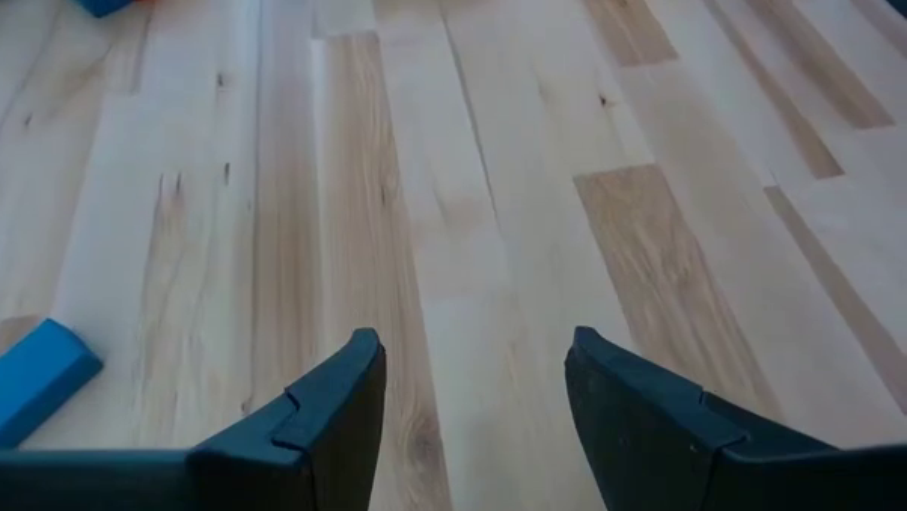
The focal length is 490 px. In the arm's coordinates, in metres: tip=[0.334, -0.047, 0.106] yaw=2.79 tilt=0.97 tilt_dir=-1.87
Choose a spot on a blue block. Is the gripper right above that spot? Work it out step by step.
Blue block: at (24, 386)
Going straight down, the gripper lands at: (477, 461)
Error right in the image ≈ -0.183 m
Error up in the image ≈ 0.029 m
Image right, in the arm's axes = (cos(yaw), sin(yaw)) = (cos(2.79), sin(2.79)) = (-0.939, 0.344)
Image up, in the arm's axes = (-sin(yaw), cos(yaw)) = (-0.344, -0.939)
Move = error right * image right + error up * image up = -0.183 * (-0.939, 0.344) + 0.029 * (-0.344, -0.939) = (0.162, -0.090) m
Target = tip + move = (0.334, -0.047) + (0.162, -0.090) = (0.496, -0.137) m
Distance to move = sqrt(0.162^2 + (-0.090)^2) = 0.185 m
Lined up (within 0.02 m)? 0.185 >= 0.02, so no
